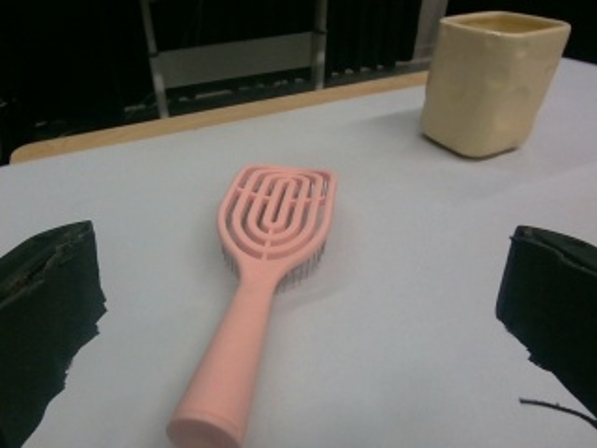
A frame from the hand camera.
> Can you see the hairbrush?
Yes
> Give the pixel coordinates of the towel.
Towel not found
